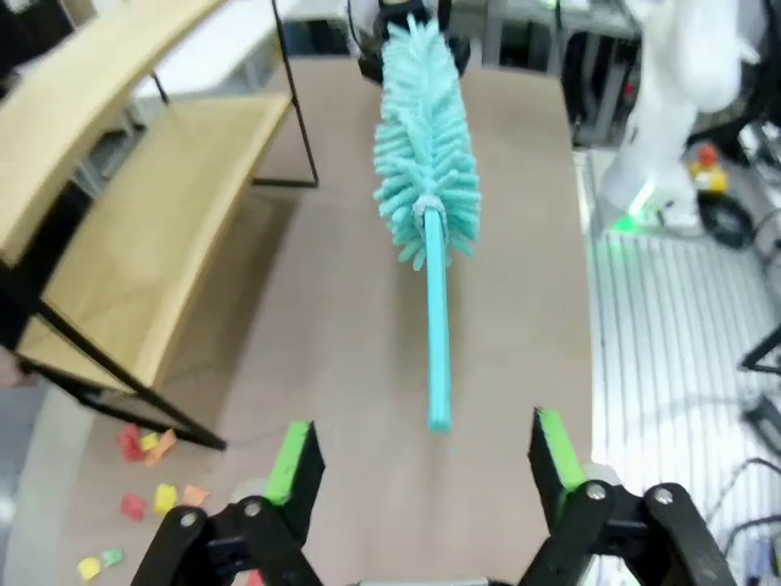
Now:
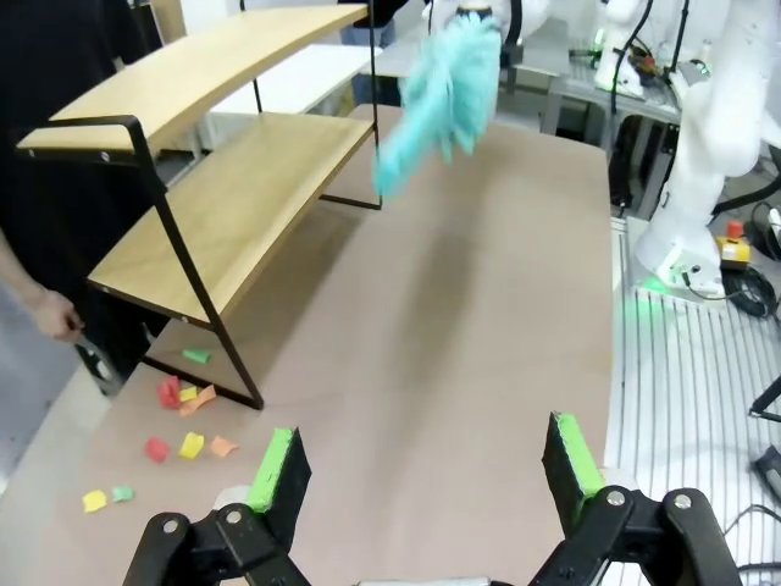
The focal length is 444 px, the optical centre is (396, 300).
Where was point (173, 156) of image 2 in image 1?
[106, 141]
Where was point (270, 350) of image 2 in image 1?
[222, 378]
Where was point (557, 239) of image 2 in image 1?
[518, 196]
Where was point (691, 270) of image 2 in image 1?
[664, 206]
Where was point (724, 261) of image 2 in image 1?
[698, 192]
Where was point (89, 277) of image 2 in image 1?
[19, 352]
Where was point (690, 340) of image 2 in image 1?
[669, 283]
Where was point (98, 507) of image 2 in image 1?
[94, 574]
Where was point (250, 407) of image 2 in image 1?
[213, 448]
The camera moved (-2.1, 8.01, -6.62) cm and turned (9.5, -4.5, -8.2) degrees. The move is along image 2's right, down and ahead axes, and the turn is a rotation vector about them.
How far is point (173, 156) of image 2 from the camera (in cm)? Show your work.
Same point in image 1: (106, 141)
Lens distortion: too large to triangulate
Estimated depth ≈ 259.7 cm
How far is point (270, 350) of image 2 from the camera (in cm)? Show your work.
Same point in image 1: (222, 378)
Lens distortion: too large to triangulate
Estimated depth ≈ 54.9 cm
